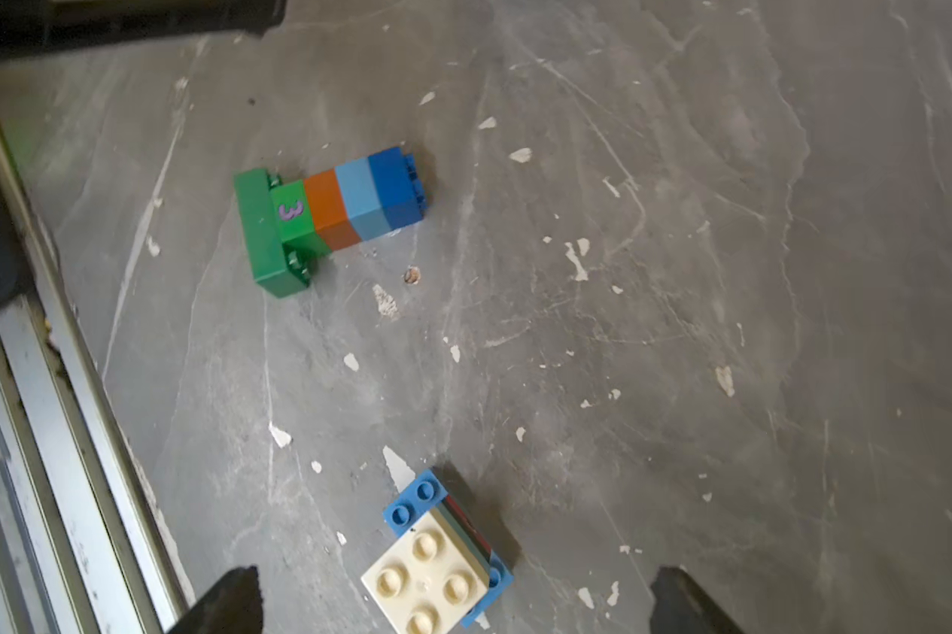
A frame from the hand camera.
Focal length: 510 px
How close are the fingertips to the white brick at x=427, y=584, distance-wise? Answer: 8.5cm
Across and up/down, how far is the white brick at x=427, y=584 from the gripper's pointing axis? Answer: 0.7cm left, 6.7cm down
